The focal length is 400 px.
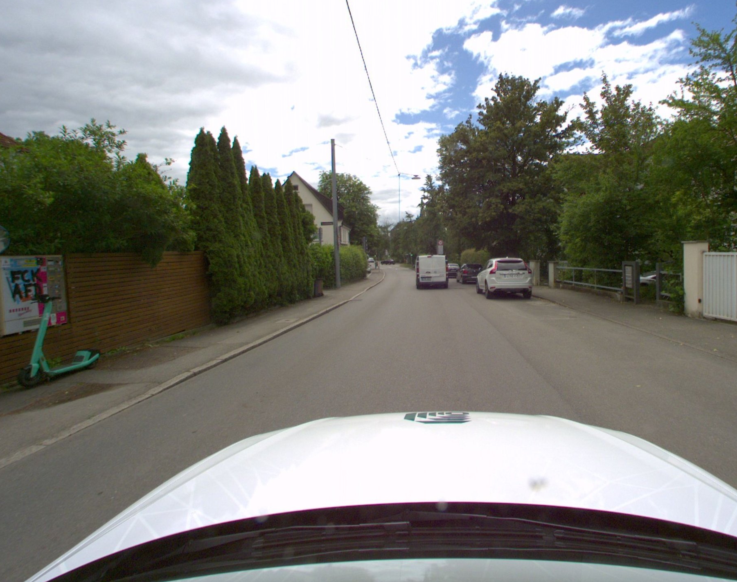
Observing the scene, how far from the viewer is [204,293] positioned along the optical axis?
1084 centimetres

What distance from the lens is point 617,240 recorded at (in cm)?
1229

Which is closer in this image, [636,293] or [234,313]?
[234,313]

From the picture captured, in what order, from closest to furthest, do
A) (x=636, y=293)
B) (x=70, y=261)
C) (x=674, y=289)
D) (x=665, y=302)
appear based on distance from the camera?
(x=70, y=261) → (x=674, y=289) → (x=665, y=302) → (x=636, y=293)

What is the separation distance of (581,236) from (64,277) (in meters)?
14.5

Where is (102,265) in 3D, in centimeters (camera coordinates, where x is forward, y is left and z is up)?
(767, 448, 47)

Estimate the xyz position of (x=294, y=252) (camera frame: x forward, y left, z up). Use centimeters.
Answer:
(1621, 277, 152)

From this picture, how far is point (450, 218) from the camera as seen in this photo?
27040 millimetres

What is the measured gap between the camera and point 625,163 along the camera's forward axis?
34.8 ft

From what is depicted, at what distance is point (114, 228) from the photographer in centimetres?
755

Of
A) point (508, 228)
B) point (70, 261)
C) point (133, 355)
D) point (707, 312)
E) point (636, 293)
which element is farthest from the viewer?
point (508, 228)

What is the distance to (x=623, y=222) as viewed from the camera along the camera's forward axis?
40.5 ft

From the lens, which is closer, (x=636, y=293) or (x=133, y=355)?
(x=133, y=355)

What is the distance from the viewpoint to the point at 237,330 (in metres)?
10.4

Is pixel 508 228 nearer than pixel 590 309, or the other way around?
pixel 590 309

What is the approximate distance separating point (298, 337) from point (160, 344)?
262cm

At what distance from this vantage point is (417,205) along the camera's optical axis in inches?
1980

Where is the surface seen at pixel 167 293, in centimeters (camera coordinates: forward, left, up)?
(976, 438, 0)

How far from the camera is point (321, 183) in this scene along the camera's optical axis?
62.9m

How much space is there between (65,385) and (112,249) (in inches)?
91.9

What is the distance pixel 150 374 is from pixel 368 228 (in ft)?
182

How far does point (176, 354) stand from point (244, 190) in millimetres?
6089

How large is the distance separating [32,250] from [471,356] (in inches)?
249
